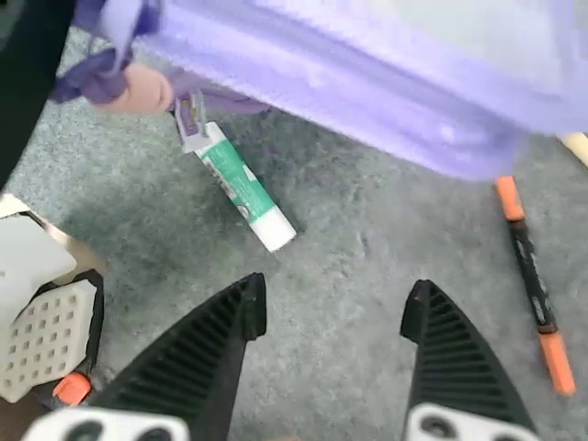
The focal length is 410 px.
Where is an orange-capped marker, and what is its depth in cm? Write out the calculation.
Position in the image: (533, 286)
Edges: (505, 176), (567, 395)
Size in the image = sqrt((567 - 505)**2 + (395 - 176)**2) = 228 px
Real size ~ 13.8 cm
Depth = focal length * real size / size in the image = 410 * 13.8 / 228 = 24.8 cm
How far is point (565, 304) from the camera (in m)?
0.255
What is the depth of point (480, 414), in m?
0.079
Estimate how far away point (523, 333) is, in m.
0.258
